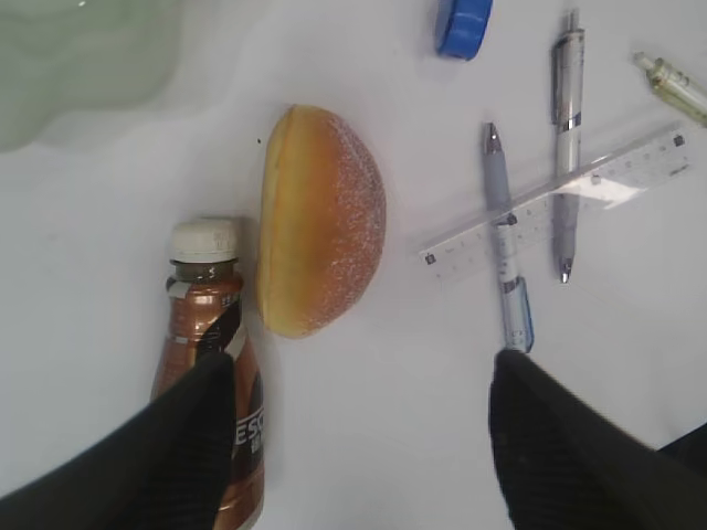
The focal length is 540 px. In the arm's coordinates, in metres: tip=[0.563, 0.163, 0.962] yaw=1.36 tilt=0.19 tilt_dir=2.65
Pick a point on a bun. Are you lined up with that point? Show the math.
Bun: at (322, 221)
Where the gripper would land: (346, 264)
Gap right in the picture: about -0.010 m
Gap up in the picture: about 0.020 m
Picture right, in the arm's axes = (cos(yaw), sin(yaw)) = (cos(1.36), sin(1.36)) = (0.209, 0.978)
Picture up, in the arm's axes = (-sin(yaw), cos(yaw)) = (-0.978, 0.209)
Move = gap right * picture right + gap up * picture up = -0.010 * (0.209, 0.978) + 0.020 * (-0.978, 0.209) = (-0.022, -0.006) m
Target = tip + move = (0.563, 0.163) + (-0.022, -0.006) = (0.541, 0.157) m
Length of the move = sqrt((-0.022)^2 + (-0.006)^2) = 0.023 m
Lined up (within 0.02 m)? 0.023 >= 0.02, so no
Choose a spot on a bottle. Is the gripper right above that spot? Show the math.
Bottle: at (211, 320)
Where the gripper would land: (346, 264)
Gap right in the picture: about -0.064 m
Gap up in the picture: about -0.031 m
Picture right, in the arm's axes = (cos(yaw), sin(yaw)) = (cos(1.36), sin(1.36)) = (0.209, 0.978)
Picture up, in the arm's axes = (-sin(yaw), cos(yaw)) = (-0.978, 0.209)
Move = gap right * picture right + gap up * picture up = -0.064 * (0.209, 0.978) + (-0.031) * (-0.978, 0.209) = (0.017, -0.069) m
Target = tip + move = (0.563, 0.163) + (0.017, -0.069) = (0.580, 0.094) m
Length of the move = sqrt(0.017^2 + (-0.069)^2) = 0.071 m
Lined up (within 0.02 m)? 0.071 >= 0.02, so no
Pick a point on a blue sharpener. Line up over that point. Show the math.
Blue sharpener: at (464, 24)
Where the gripper would land: (346, 264)
Gap right in the picture: about 0.057 m
Gap up in the picture: about 0.110 m
Picture right, in the arm's axes = (cos(yaw), sin(yaw)) = (cos(1.36), sin(1.36)) = (0.209, 0.978)
Picture up, in the arm's axes = (-sin(yaw), cos(yaw)) = (-0.978, 0.209)
Move = gap right * picture right + gap up * picture up = 0.057 * (0.209, 0.978) + 0.110 * (-0.978, 0.209) = (-0.096, 0.079) m
Target = tip + move = (0.563, 0.163) + (-0.096, 0.079) = (0.467, 0.242) m
Length of the move = sqrt((-0.096)^2 + 0.079^2) = 0.124 m
Lined up already (within 0.02 m)? 0.124 >= 0.02, so no
